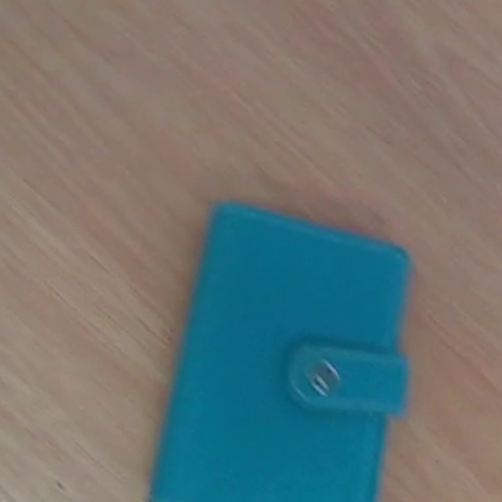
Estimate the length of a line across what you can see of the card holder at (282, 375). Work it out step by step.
True size ≈ 7.8 cm
Edge pixels: (179, 352), (404, 403)
Apparent size = sqrt((404 - 179)^2 + (403 - 352)^2) = 231 px
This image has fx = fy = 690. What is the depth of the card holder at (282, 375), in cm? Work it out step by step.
Depth = focal length * true size / apparent size = 690 * 7.8 / 231 = 23.3 cm
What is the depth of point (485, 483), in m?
0.259
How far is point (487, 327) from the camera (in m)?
0.271
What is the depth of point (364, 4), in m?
0.284
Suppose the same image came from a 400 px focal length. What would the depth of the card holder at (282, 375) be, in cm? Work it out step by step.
Depth = focal length * true size / apparent size = 400 * 7.8 / 231 = 13.5 cm
